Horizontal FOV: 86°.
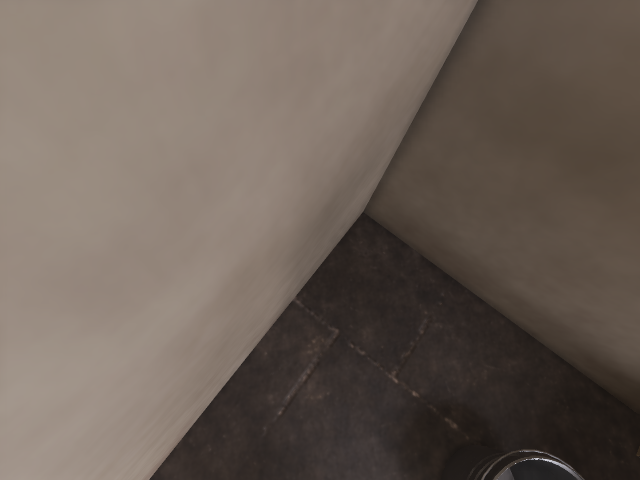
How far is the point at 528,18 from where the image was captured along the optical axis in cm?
43.1

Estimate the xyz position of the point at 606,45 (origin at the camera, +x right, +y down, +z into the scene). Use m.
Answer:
(0.335, -0.228, 0.403)

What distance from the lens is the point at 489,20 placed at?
0.46 metres

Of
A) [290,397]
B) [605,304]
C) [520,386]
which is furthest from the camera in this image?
[520,386]

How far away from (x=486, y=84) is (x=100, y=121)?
57.8cm

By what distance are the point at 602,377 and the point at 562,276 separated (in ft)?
1.53

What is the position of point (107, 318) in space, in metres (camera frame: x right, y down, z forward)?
(-0.104, 0.038, 0.168)

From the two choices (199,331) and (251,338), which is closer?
(199,331)

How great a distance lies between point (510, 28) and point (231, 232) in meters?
0.47

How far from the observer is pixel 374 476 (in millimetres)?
900

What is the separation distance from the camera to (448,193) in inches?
30.99

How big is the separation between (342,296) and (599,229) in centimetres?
63.4

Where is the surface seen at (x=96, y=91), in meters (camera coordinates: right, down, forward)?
(-0.058, -0.038, 0.089)

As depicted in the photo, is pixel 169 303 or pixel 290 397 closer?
pixel 169 303

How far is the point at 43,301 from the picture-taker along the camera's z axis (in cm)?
12.2

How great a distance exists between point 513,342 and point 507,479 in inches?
14.26

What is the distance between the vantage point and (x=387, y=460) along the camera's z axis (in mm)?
915

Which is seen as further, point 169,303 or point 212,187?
point 169,303

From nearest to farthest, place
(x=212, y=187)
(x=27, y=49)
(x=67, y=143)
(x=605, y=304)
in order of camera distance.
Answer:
1. (x=27, y=49)
2. (x=67, y=143)
3. (x=212, y=187)
4. (x=605, y=304)

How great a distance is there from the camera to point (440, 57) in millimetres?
489

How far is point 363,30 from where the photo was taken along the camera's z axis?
205 mm

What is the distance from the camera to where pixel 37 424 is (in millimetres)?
178

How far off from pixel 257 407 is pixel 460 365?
23.24 inches
